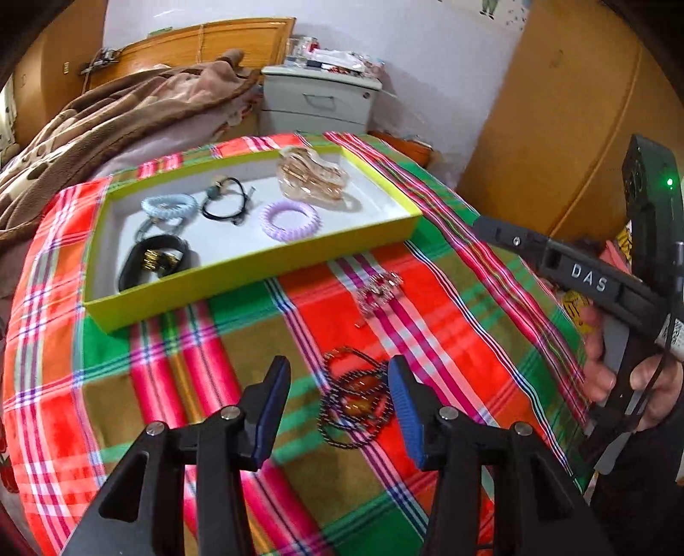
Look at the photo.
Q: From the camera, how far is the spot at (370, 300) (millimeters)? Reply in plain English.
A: The distance from the camera to the spot at (370, 300) is 188 mm.
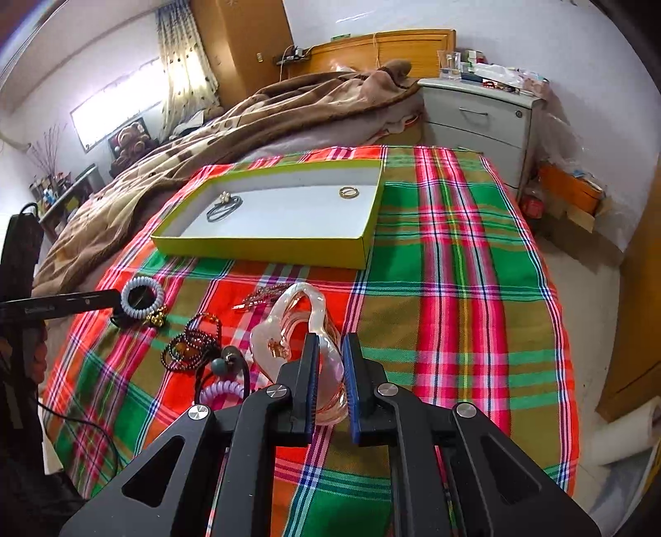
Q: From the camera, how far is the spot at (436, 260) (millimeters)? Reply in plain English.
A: The distance from the camera to the spot at (436, 260) is 198 mm.
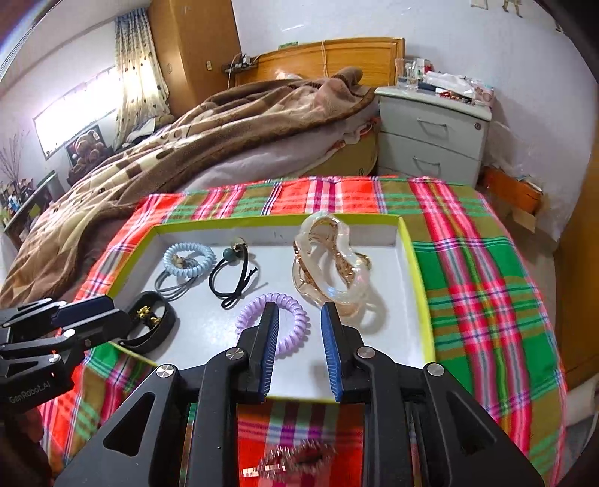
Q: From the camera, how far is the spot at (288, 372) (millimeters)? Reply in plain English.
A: The distance from the camera to the spot at (288, 372) is 140 mm.
